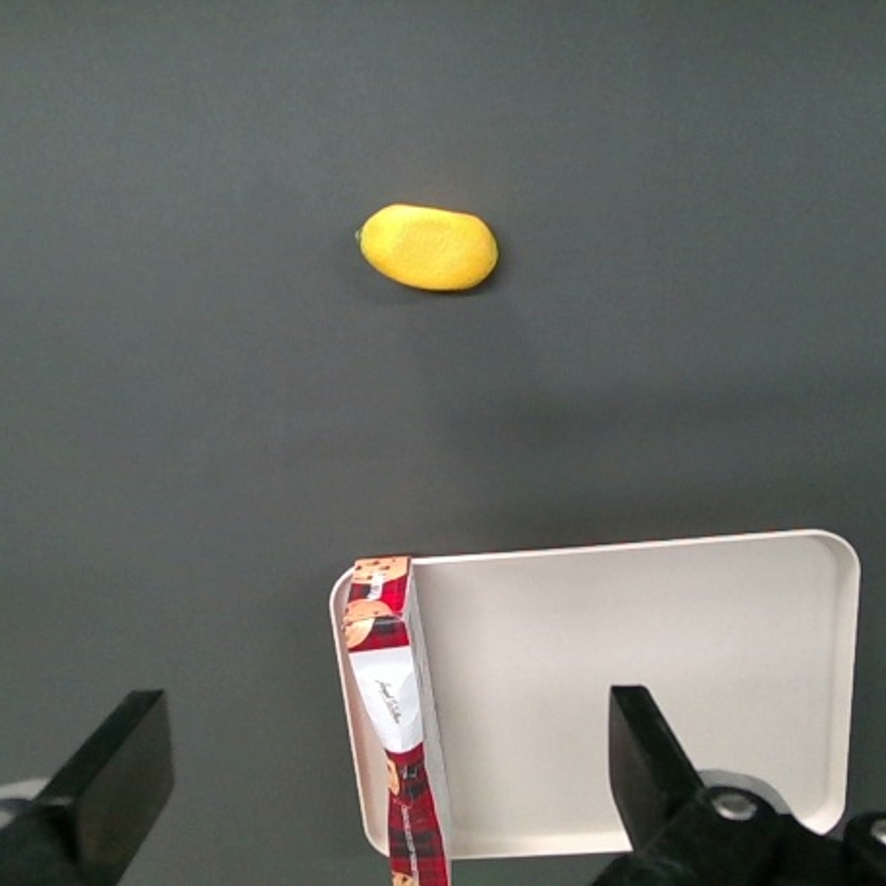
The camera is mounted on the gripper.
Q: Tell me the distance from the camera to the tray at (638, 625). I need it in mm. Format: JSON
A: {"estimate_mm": 549}
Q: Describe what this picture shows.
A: A yellow lemon-like object lies on a dark grey surface, with a pale tray holding a narrow package below it and black gripper fingers at the bottom edge.
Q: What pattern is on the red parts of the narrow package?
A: The red parts have a dark plaid pattern.
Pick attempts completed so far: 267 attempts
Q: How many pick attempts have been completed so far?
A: 267 attempts
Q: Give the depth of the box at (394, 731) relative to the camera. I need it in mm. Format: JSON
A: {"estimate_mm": 472}
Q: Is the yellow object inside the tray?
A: No, it is lying outside the tray.
